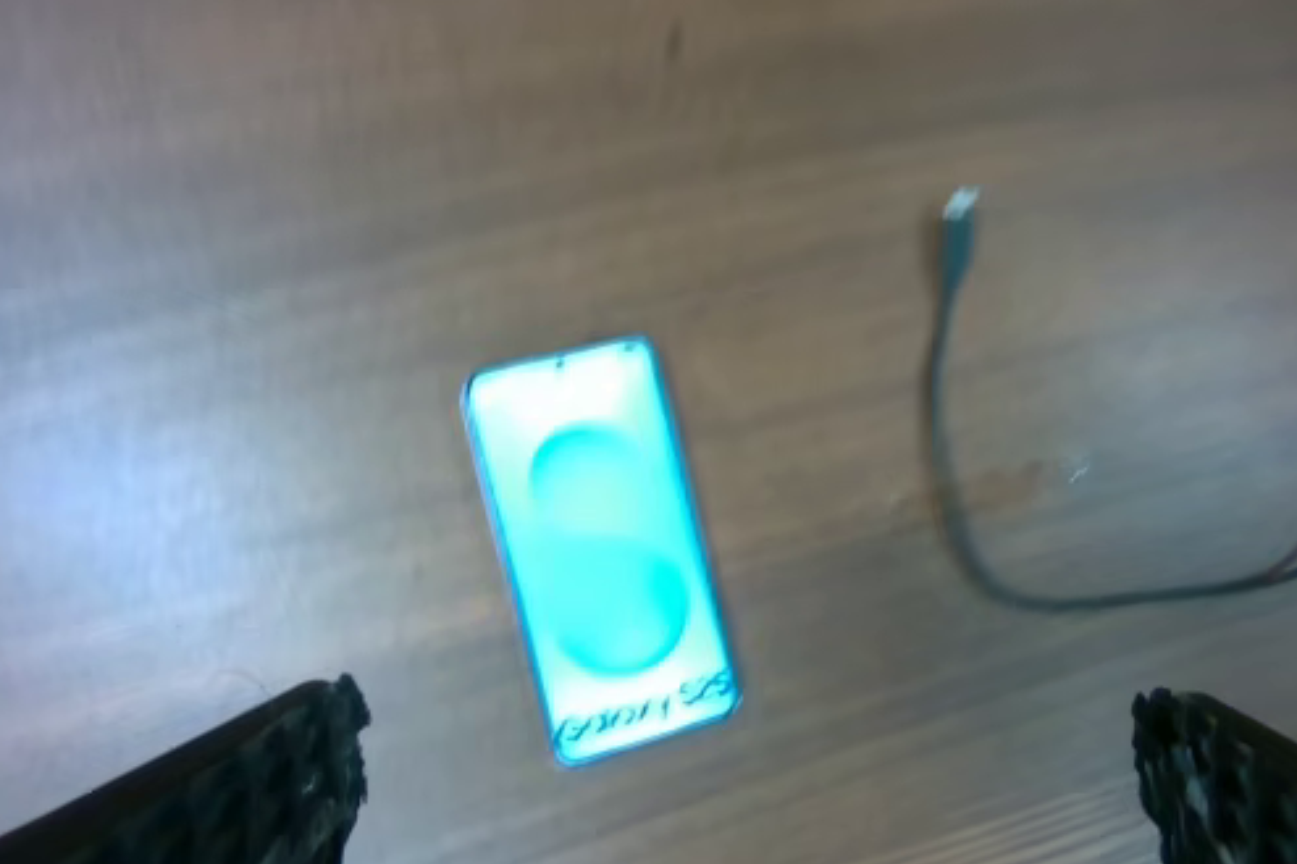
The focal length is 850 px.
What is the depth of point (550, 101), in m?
0.324
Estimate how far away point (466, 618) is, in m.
0.307
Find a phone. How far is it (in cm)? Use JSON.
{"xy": [563, 410], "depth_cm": 31.0}
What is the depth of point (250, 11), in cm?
30.5
